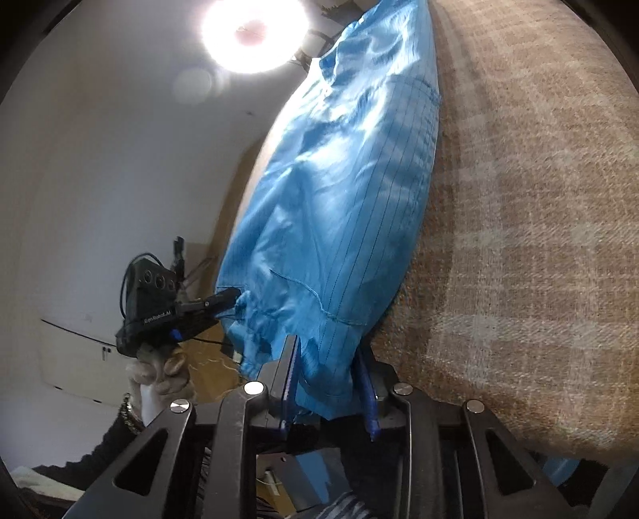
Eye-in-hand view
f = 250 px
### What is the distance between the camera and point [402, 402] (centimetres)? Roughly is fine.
Depth: 7 cm.

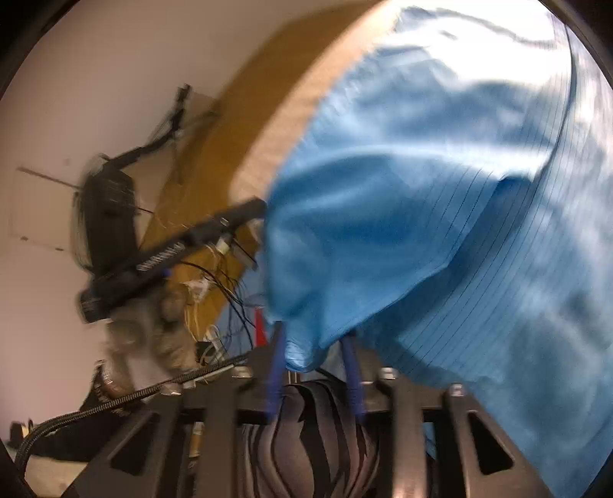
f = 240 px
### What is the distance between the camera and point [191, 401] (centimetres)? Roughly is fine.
Depth: 6 cm.

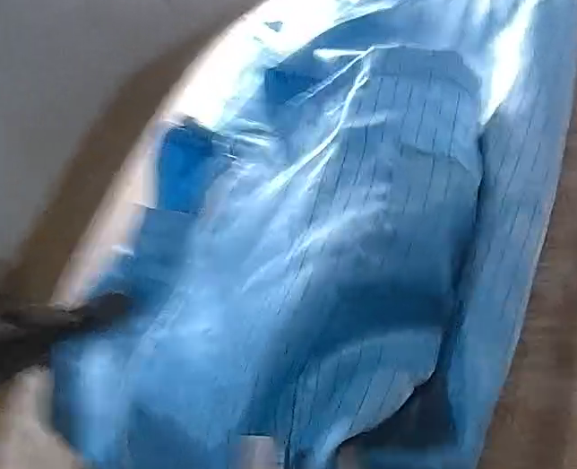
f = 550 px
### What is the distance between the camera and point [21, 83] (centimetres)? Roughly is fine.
Depth: 220 cm.

